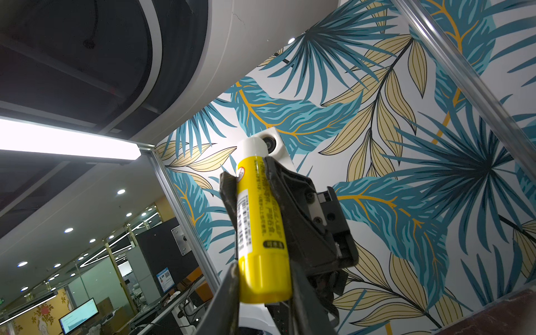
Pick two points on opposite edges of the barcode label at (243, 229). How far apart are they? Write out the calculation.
Actual span ≈ 3.1 cm
Endpoints: (242, 191), (245, 255)
Apparent span = √((245 - 242)² + (255 - 191)²) = 64 px
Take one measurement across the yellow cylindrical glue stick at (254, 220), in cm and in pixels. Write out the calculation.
Actual span ≈ 2.3 cm
Endpoints: (237, 221), (281, 219)
Apparent span = √((281 - 237)² + (221 - 219)²) = 44 px
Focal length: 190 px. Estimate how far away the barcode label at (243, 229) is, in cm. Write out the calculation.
Depth = focal length × actual span / apparent span = 190 × 3.1 / 64 = 9.2 cm
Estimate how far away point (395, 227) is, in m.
0.59
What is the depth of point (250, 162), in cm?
11.4
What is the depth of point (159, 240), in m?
0.74
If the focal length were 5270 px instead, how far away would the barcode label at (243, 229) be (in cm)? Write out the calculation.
Depth = focal length × actual span / apparent span = 5270 × 3.1 / 64 = 255.3 cm
